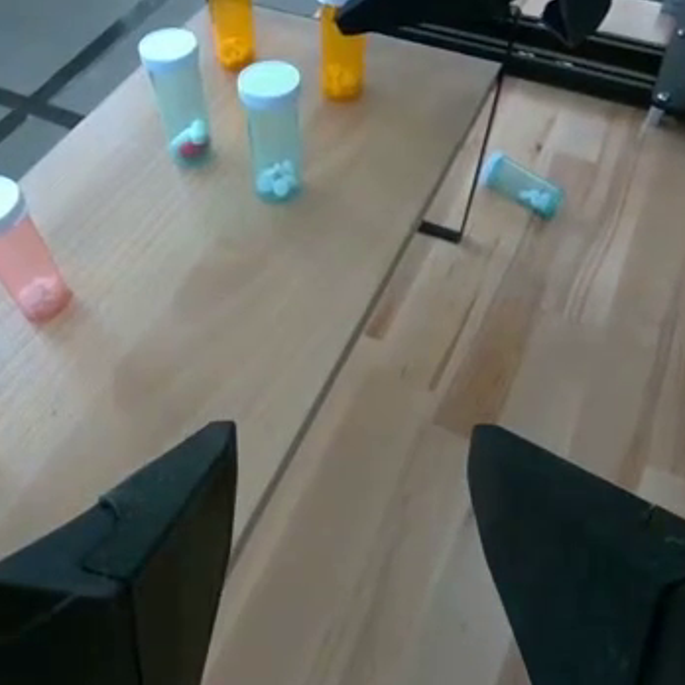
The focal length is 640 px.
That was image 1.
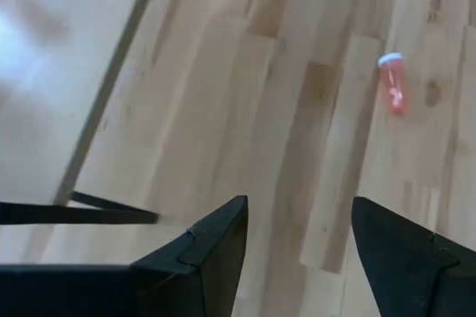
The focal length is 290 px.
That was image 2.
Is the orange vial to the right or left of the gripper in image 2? Right.
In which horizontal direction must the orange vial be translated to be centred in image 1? Right.
